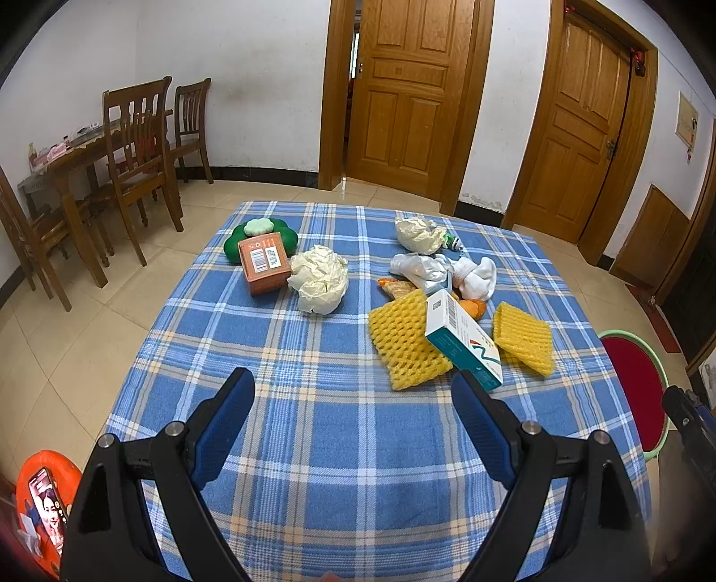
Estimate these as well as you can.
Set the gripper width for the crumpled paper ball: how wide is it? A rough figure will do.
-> 6 cm
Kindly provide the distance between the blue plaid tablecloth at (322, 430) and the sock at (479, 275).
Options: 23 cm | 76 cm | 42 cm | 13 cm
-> 23 cm
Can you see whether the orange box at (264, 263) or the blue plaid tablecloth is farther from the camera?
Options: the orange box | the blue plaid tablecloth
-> the orange box
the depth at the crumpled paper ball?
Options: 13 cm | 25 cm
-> 25 cm
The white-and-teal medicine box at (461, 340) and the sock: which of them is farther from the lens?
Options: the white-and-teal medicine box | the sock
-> the sock
